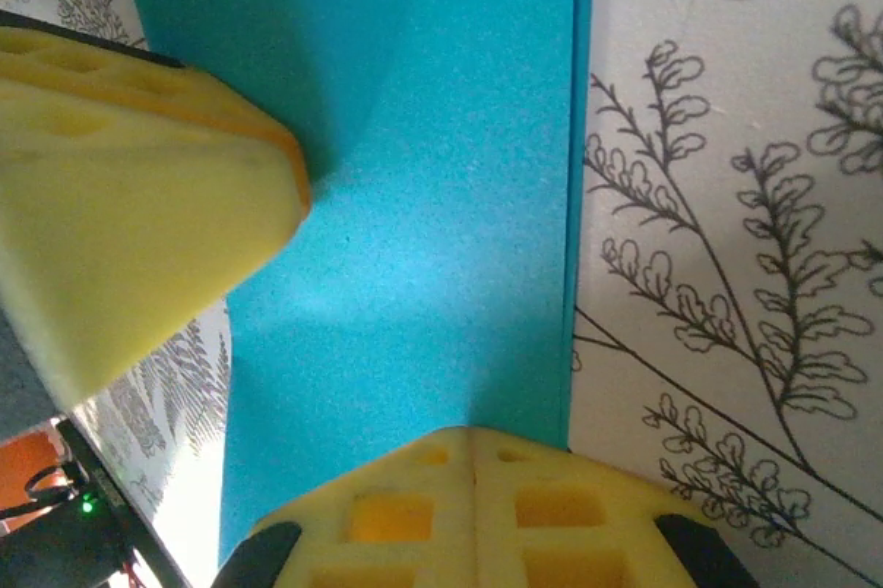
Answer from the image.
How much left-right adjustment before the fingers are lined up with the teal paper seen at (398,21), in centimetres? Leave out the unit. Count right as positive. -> -1
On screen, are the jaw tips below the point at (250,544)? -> no
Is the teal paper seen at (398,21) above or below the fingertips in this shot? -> above
